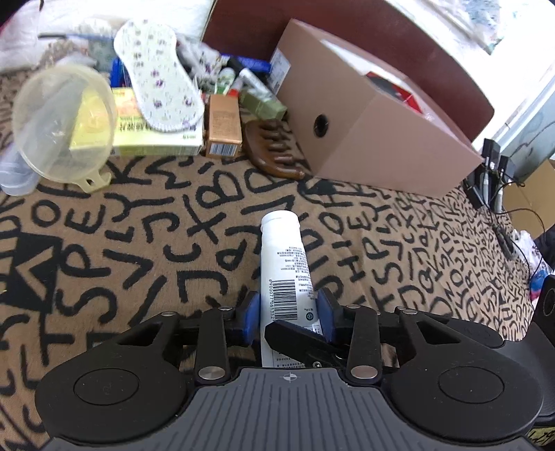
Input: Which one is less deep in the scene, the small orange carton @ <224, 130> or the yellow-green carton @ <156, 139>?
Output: The yellow-green carton
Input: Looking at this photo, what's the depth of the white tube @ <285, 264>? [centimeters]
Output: ~15.4cm
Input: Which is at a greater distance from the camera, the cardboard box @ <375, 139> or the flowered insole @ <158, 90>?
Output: The cardboard box
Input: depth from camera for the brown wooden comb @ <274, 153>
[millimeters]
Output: ~268mm
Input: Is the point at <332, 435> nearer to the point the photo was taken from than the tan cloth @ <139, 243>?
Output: Yes
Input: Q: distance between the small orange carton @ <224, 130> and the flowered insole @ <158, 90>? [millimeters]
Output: ~78mm
